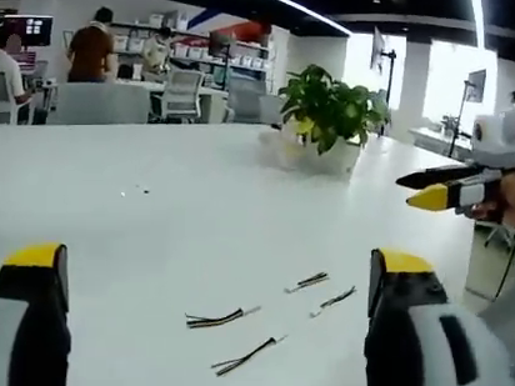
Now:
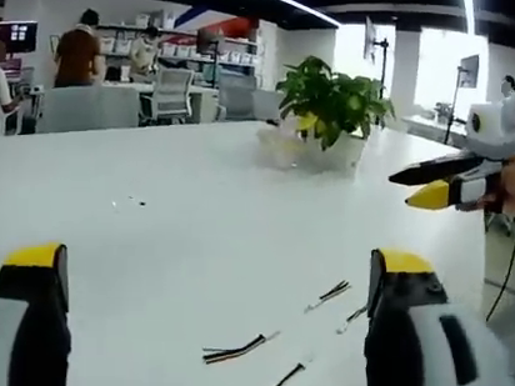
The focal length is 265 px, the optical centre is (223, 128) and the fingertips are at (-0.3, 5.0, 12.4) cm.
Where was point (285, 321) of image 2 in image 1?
[264, 299]
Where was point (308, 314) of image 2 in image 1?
[284, 296]
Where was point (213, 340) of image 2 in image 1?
[197, 309]
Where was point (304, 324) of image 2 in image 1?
[280, 304]
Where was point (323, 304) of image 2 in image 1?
[300, 289]
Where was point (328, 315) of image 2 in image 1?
[303, 299]
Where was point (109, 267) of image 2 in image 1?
[111, 246]
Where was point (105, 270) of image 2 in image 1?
[107, 248]
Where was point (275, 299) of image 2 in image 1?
[257, 280]
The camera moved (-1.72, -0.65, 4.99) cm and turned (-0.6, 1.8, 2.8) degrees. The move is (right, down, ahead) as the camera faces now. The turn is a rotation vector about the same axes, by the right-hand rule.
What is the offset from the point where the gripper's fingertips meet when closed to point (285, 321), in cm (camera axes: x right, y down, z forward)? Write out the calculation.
Same point in image 1: (264, 299)
Lens distortion: too large to triangulate
Depth ≈ 23.7 cm
Right of the camera ≈ 7.2 cm
Down from the camera ≈ 22.0 cm
Offset = (right, down, depth) − fingertips = (7.2, 22.0, 23.7) − (-0.3, 5.0, 12.4) = (7.5, 17.0, 11.3) cm
Would the fingertips close on that exact spot? no
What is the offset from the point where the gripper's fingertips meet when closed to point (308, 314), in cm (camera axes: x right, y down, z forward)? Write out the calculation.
Same point in image 1: (284, 296)
Lens distortion: too large to triangulate
Depth ≈ 24.6 cm
Right of the camera ≈ 10.1 cm
Down from the camera ≈ 22.1 cm
Offset = (right, down, depth) − fingertips = (10.1, 22.1, 24.6) − (-0.3, 5.0, 12.4) = (10.4, 17.1, 12.2) cm
Would the fingertips close on that exact spot? no
